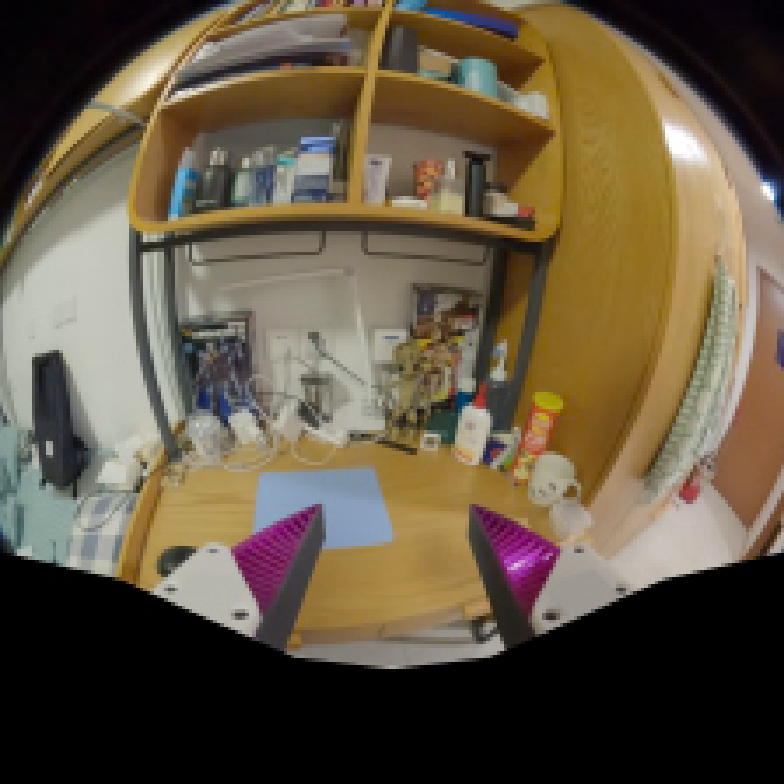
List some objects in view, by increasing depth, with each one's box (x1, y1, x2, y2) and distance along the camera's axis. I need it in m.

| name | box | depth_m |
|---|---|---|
| blue bottle | [168, 147, 200, 220] | 0.349 |
| black computer mouse | [158, 546, 196, 578] | 0.367 |
| red chip canister | [514, 392, 564, 483] | 0.569 |
| white mug | [528, 452, 581, 508] | 0.584 |
| blue mat | [252, 469, 392, 550] | 0.596 |
| white bottle | [452, 385, 494, 466] | 0.669 |
| white power strip | [304, 424, 350, 448] | 0.750 |
| blue bottle | [455, 378, 476, 413] | 0.834 |

